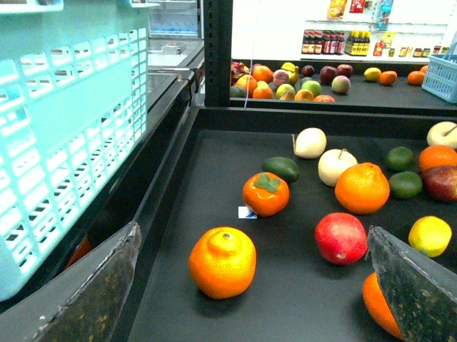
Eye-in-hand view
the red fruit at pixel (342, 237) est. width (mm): 81
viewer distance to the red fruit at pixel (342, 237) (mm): 454
